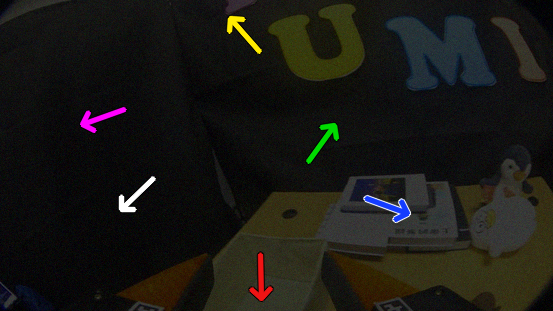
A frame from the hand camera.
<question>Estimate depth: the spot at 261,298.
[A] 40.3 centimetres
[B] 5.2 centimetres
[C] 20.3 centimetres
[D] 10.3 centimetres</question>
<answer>[A] 40.3 centimetres</answer>
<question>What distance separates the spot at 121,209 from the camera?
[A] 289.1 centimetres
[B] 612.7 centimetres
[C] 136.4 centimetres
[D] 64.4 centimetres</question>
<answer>[D] 64.4 centimetres</answer>
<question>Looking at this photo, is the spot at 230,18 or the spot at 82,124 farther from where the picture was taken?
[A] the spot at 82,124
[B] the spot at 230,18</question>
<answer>[B] the spot at 230,18</answer>
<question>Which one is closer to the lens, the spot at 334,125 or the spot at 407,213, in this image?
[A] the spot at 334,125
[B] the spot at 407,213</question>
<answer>[B] the spot at 407,213</answer>
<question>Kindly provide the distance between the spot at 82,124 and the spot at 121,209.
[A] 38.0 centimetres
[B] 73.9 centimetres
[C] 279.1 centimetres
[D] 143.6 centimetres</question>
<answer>[A] 38.0 centimetres</answer>
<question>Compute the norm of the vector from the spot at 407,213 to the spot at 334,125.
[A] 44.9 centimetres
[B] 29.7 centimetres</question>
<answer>[A] 44.9 centimetres</answer>
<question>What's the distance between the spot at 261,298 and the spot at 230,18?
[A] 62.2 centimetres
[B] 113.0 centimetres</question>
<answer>[B] 113.0 centimetres</answer>
